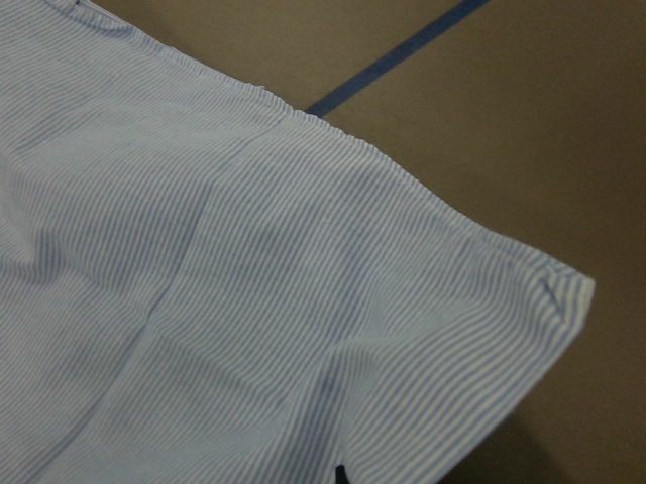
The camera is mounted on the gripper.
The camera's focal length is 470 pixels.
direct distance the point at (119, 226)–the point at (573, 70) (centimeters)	24
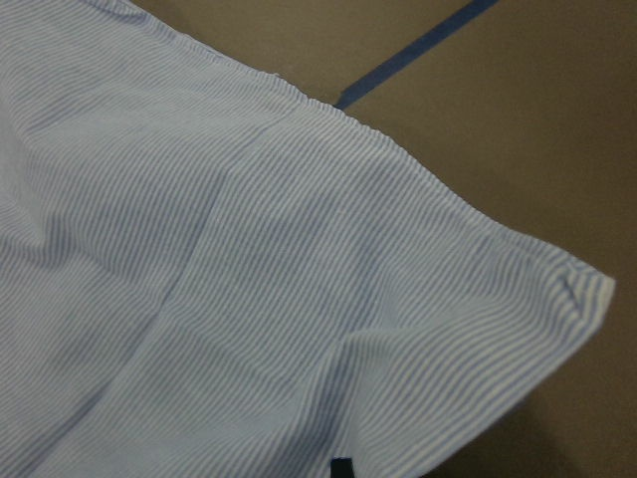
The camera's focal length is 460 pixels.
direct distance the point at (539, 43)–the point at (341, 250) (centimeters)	16
